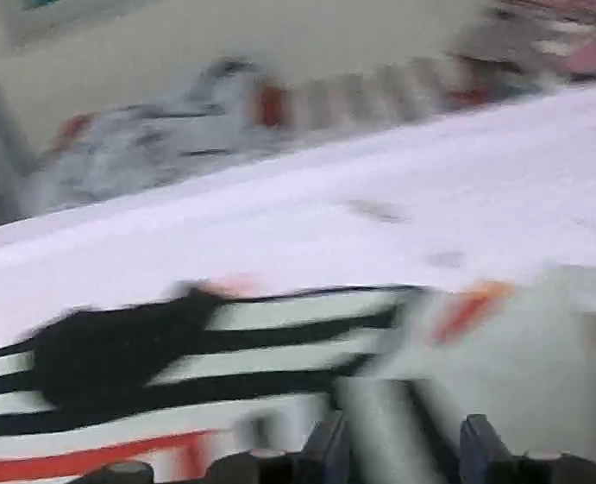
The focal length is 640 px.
What's the z-distance of pixel (475, 248) from the camera?
[a] 40 cm
[b] 21 cm
=> [a]
Compute the depth of the folded sleeve @ (505, 354) in camera coordinates.
[a] 30 cm
[b] 84 cm
[c] 50 cm
=> [a]
Please tell me the depth of pixel (56, 197) as seen from the camera.
[a] 136 cm
[b] 258 cm
=> [a]
Under 200 cm from the camera, pixel (482, 35)?
[a] No
[b] Yes
=> [b]
For pixel (103, 222) and pixel (190, 241), which is farther from the camera?
[a] pixel (190, 241)
[b] pixel (103, 222)
=> [b]
Tell me: pixel (116, 436) or pixel (574, 422), which is nearer the camera?
[a] pixel (116, 436)
[b] pixel (574, 422)
=> [b]
Quick check: how far is the folded sleeve @ (505, 354) from pixel (482, 35)?
[a] 30 cm
[b] 61 cm
[c] 122 cm
=> [c]
